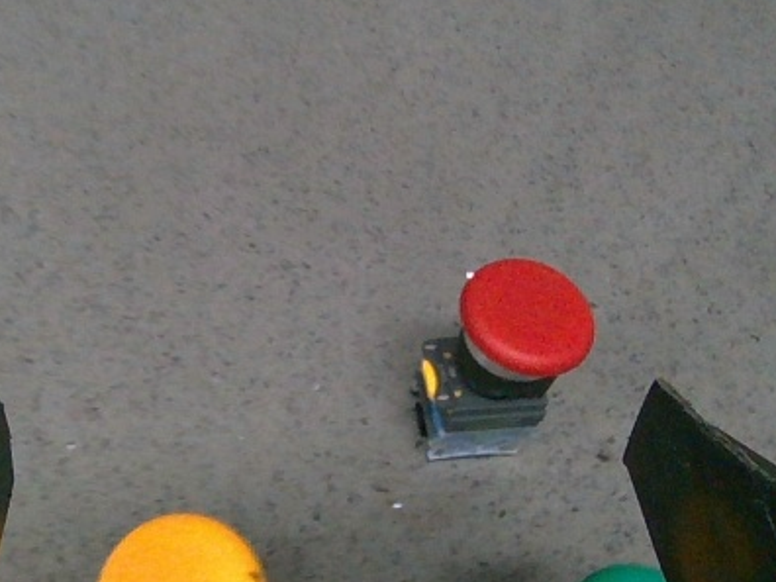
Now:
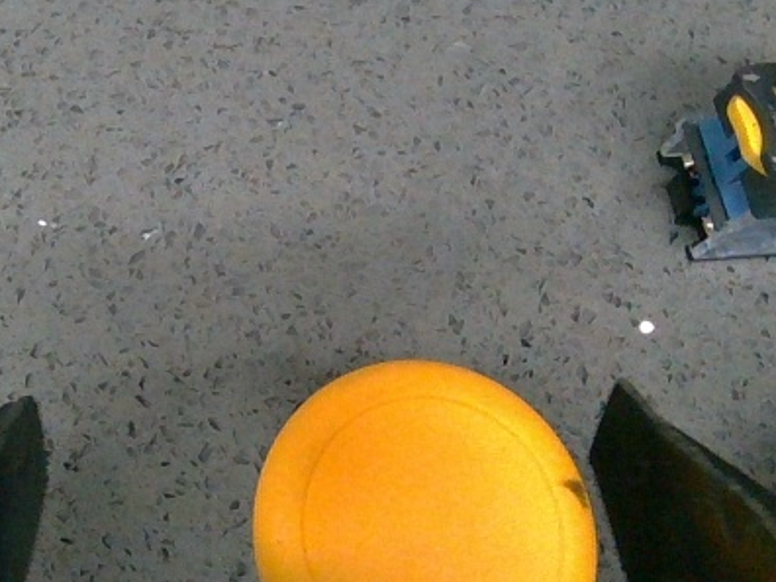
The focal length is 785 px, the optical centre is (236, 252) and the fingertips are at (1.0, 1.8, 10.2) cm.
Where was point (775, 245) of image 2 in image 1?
[478, 449]
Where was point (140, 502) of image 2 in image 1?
out of view
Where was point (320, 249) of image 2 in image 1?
[184, 455]
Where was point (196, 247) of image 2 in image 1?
[103, 454]
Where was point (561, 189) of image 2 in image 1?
[346, 412]
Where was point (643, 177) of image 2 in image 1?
[400, 403]
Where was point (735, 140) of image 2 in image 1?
[426, 384]
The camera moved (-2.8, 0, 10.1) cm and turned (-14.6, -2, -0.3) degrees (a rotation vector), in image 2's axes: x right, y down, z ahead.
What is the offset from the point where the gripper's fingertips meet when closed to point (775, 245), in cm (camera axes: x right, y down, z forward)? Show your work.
Same point in image 1: (478, 449)
Lens distortion: small
With the camera's turn undone = (478, 449) rotated by (14.6, 2, 0.3) degrees = (500, 247)
Shift in x = 500 - 775 = -275 px
Pixels from centre = 500 - 236 = 264 px
Depth = (focal length · move right - pixels from centre · move ahead) / shift = (785 · (-2.8) - 264 · 10.1) / (-275) = (-2198 - 2666.4) / (-275) = -4864.4 / (-275) = 17.7 cm
Right of the camera ≈ 12.3 cm
Down from the camera ≈ -0.2 cm
From the fingertips = (right, down, depth) - fingertips = (12.3, -0.2, 17.7) - (1.0, 1.8, 10.2) = (11.3, -2.0, 7.5) cm
Between the fingers? no
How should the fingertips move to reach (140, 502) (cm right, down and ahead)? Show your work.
Same point in image 1: out of view, so can't triangulate
Depth by eye ≈ 15.7 cm
Right of the camera = (x - centre x) · depth / focal length = (140 - 236) · 15.7 / 785 = -1.9 cm
Down from the camera = (y - centre y) · depth / focal length = (502 - 252) · 15.7 / 785 = 5.0 cm
From the fingertips = (right, down, depth) - fingertips = (-1.9, 5.0, 15.7) - (1.0, 1.8, 10.2) = (-2.9, 3.2, 5.5) cm
Between the fingers? no
